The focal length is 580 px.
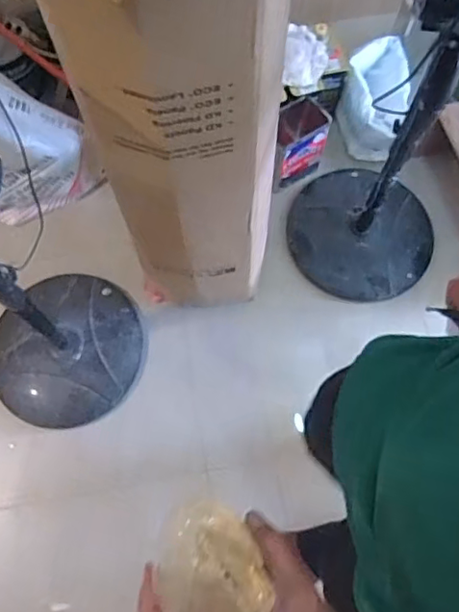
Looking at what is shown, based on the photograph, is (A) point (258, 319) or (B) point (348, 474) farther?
(A) point (258, 319)

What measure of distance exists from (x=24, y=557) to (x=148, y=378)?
0.474 metres

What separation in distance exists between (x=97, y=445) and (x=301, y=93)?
1012 mm

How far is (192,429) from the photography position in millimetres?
1478

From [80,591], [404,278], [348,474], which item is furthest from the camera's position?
[404,278]

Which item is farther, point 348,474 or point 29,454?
point 29,454

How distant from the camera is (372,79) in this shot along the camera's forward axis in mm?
1601

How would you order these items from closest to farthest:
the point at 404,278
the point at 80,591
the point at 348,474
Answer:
the point at 348,474
the point at 80,591
the point at 404,278

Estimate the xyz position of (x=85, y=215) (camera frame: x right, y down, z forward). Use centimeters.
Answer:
(-38.8, -25.5, 152.5)

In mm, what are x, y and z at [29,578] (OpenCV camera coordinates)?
(-451, 591, 1395)

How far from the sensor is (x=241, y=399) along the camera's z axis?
1510 millimetres

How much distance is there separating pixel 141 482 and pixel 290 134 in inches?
36.57

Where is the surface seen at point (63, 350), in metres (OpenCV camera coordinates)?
(-0.411, 0.097, 1.456)

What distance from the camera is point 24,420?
57.36 inches

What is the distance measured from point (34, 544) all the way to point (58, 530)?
0.060 m

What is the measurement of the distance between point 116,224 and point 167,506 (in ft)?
2.290

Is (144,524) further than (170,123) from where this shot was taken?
Yes

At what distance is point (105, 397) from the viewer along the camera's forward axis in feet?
4.778

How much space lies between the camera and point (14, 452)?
1451mm

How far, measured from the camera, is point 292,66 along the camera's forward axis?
1.447m

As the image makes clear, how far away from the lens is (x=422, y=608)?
0.421 m

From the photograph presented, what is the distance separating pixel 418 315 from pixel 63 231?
37.36 inches

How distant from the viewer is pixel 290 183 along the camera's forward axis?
1612 millimetres
